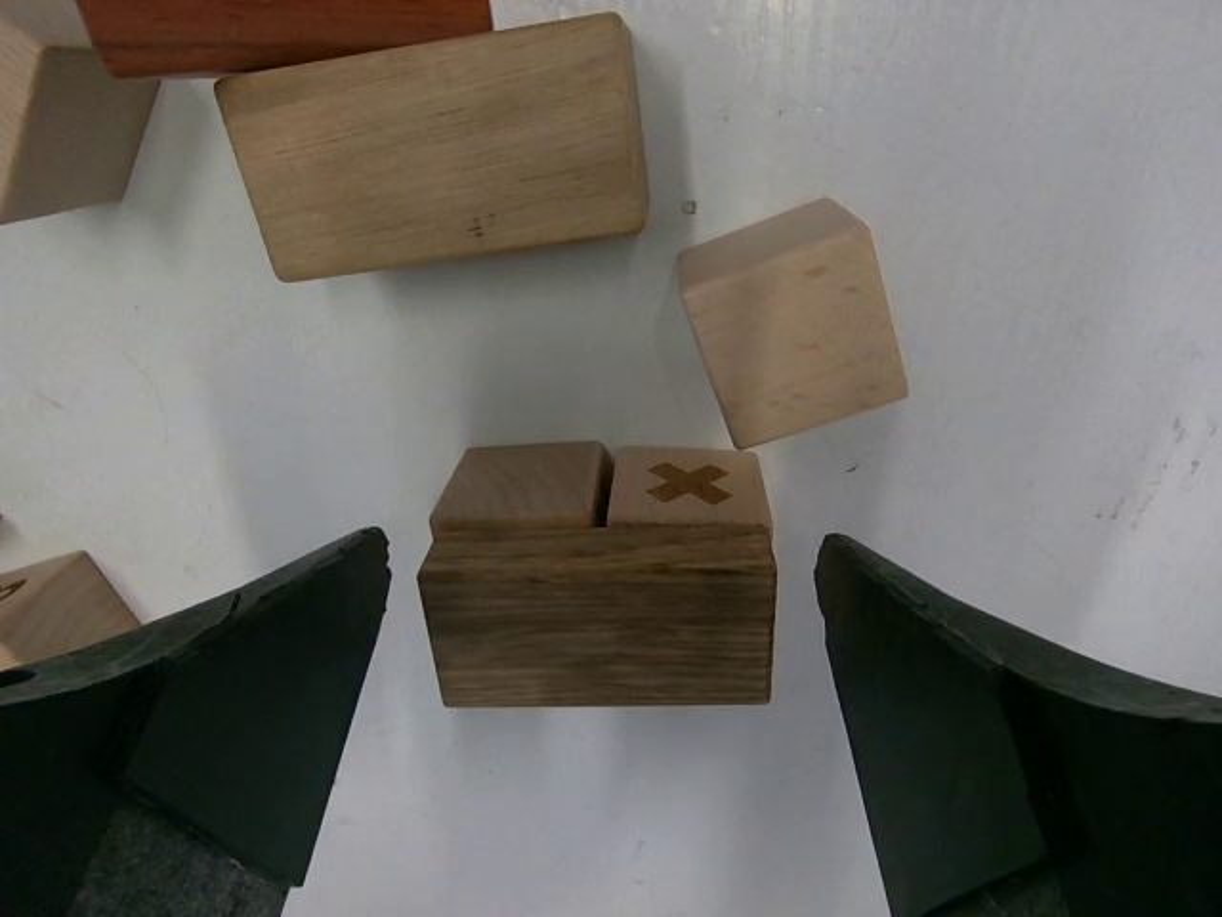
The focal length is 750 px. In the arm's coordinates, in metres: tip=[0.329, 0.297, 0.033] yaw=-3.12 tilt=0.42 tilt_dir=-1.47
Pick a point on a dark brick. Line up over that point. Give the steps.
Dark brick: pixel (598, 621)
Where the gripper would land: (598, 547)
Error right in the image ≈ 0.002 m
Error up in the image ≈ 0.001 m
Image right, in the arm's axes = (cos(yaw), sin(yaw)) = (cos(-3.12), sin(-3.12)) = (-1.000, -0.022)
Image up, in the arm's axes = (-sin(yaw), cos(yaw)) = (0.022, -1.000)
Move = error right * image right + error up * image up = 0.002 * (-1.000, -0.022) + 0.001 * (0.022, -1.000) = (-0.002, -0.001) m
Target = tip + move = (0.329, 0.297) + (-0.002, -0.001) = (0.327, 0.296) m
Length of the move = sqrt((-0.002)^2 + (-0.001)^2) = 0.002 m
Lined up before moving (within 0.02 m)? 0.002 < 0.02, so yes
